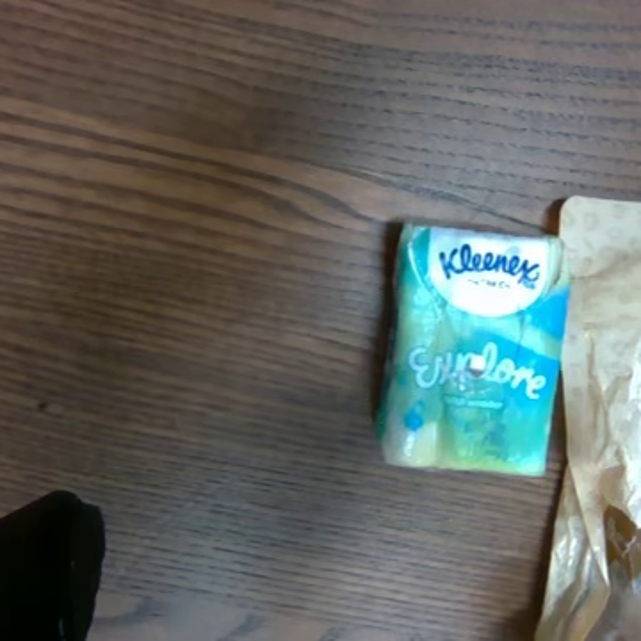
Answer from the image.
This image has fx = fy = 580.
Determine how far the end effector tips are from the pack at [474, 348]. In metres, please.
Approximately 0.087 meters.
